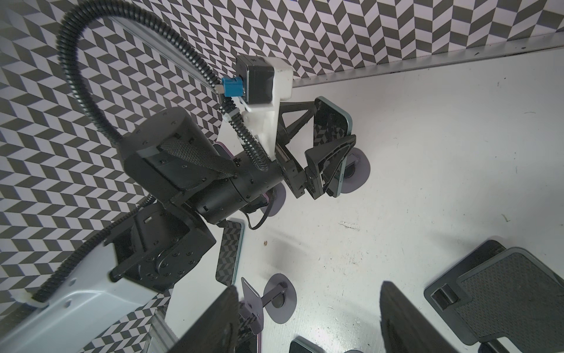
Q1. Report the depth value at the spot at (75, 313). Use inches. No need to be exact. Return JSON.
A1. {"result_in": 6}

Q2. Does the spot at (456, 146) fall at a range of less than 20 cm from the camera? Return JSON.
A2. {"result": false}

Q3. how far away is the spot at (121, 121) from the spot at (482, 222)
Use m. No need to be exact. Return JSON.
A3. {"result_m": 0.79}

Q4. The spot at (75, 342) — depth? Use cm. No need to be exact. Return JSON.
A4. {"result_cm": 18}

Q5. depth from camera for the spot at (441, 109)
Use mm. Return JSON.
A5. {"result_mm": 327}

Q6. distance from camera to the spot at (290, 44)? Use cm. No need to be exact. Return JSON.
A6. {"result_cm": 42}

